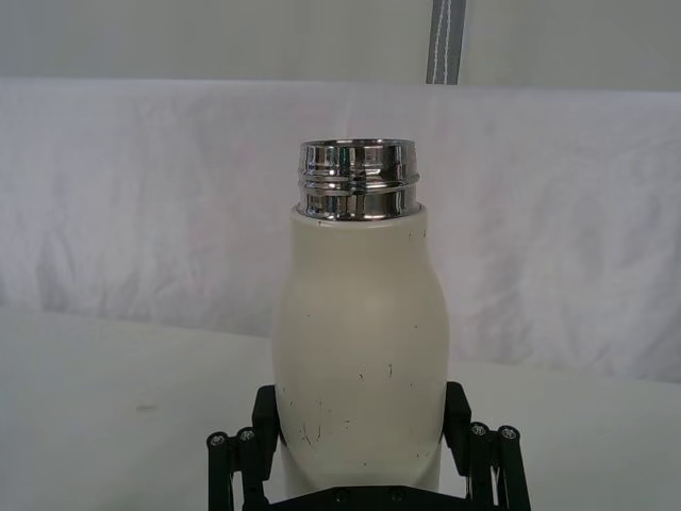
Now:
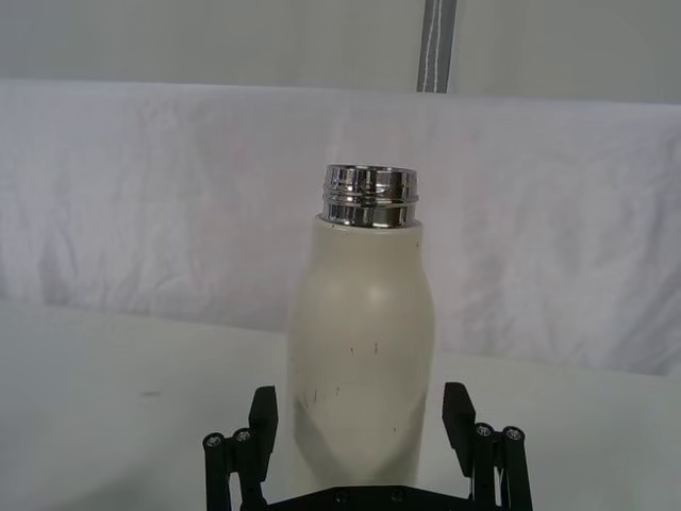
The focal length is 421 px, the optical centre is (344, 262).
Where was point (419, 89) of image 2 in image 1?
[428, 82]
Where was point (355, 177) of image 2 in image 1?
moved
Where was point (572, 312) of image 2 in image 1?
[595, 316]
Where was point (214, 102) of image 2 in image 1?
[213, 98]
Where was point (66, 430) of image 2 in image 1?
[52, 449]
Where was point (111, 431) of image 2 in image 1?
[100, 450]
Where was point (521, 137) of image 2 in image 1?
[539, 130]
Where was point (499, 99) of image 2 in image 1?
[515, 89]
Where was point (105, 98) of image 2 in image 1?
[101, 96]
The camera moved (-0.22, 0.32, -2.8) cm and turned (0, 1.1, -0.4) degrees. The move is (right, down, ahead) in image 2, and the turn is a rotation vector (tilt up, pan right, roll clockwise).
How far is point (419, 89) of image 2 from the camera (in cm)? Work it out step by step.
In image 1: (428, 82)
Lens distortion: small
With the camera's turn undone = (428, 82) rotated by (0, -1.1, 0.4) degrees = (421, 83)
Shift in y = 83 - 89 = -6 px, too small to triangulate
Depth by eye: about 71.1 cm
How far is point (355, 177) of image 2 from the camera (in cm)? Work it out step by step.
In image 1: it moved, so can't triangulate
Depth by eye: about 15.9 cm
